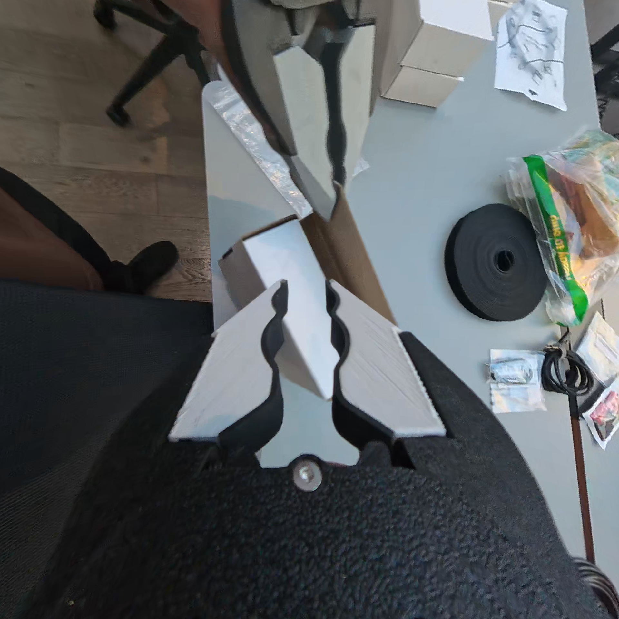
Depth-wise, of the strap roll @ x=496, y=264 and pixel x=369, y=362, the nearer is pixel x=369, y=362.
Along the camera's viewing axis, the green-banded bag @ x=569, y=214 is 0.40 m out.
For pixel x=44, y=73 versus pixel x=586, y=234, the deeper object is pixel x=44, y=73.
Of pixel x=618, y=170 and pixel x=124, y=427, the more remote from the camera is pixel x=618, y=170.
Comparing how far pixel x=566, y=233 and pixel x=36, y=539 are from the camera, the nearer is pixel x=36, y=539.
